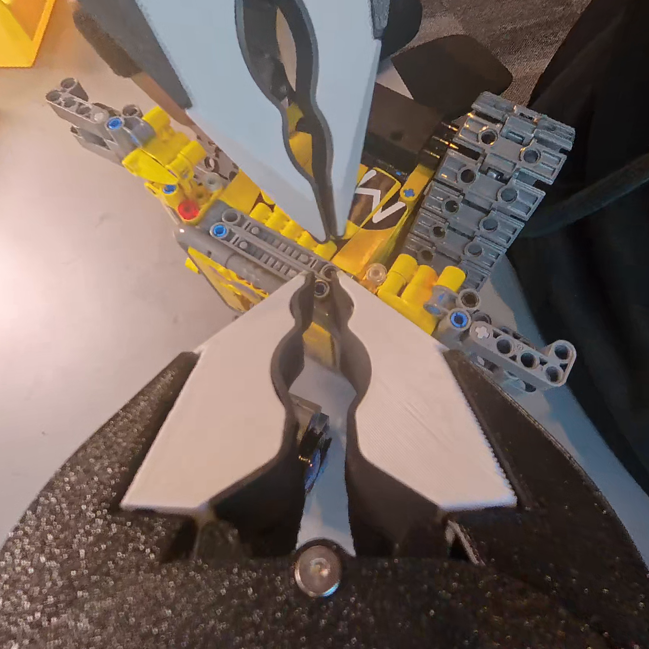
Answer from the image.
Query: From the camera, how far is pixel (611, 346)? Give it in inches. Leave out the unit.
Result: 7.8
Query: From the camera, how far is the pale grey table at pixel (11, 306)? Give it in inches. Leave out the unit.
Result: 10.0
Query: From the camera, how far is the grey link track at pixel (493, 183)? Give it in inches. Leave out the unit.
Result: 5.8
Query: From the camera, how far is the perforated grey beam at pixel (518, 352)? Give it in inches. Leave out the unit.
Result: 4.9
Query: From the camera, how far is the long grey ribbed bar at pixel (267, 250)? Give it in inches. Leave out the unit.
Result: 6.2
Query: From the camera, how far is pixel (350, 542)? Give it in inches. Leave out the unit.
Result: 8.2
